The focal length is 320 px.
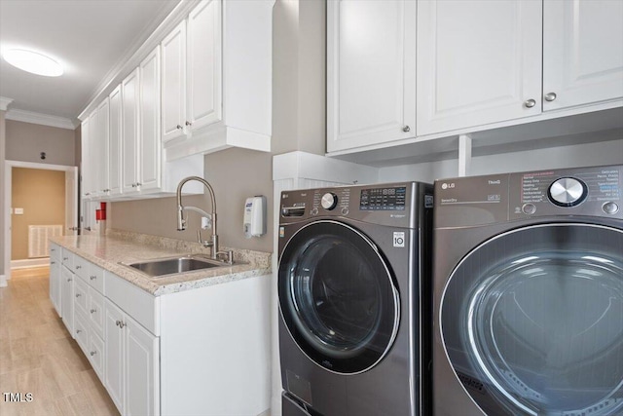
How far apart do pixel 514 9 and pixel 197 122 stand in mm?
1573

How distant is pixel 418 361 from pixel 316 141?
3.79 ft

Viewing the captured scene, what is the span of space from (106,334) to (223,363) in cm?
82

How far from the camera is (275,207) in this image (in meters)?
1.70

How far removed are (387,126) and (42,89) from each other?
188 inches

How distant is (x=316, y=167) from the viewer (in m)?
1.68

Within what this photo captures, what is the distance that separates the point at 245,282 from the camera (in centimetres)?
165

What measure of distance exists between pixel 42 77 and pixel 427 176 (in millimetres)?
4453

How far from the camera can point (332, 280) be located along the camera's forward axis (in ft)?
3.95

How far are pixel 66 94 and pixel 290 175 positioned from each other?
4.35 metres

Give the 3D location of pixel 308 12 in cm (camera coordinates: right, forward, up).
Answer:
(-2, 167, 102)

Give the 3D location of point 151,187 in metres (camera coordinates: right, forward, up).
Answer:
(-1.24, 2.47, 0.16)

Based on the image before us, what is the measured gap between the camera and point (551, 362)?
0.75 metres

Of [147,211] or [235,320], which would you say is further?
[147,211]

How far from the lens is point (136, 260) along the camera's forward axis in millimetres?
1984

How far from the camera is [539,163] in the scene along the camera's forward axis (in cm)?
144

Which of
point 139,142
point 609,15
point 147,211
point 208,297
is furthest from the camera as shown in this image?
point 147,211

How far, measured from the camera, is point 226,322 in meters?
1.57

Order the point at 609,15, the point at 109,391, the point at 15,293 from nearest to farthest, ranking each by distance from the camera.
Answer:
1. the point at 609,15
2. the point at 109,391
3. the point at 15,293

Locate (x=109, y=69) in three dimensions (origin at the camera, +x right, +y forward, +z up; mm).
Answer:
(-2199, 3463, 1505)

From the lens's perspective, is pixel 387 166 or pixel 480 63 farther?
pixel 387 166

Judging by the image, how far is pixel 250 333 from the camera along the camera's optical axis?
1.68m

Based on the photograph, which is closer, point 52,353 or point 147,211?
point 52,353
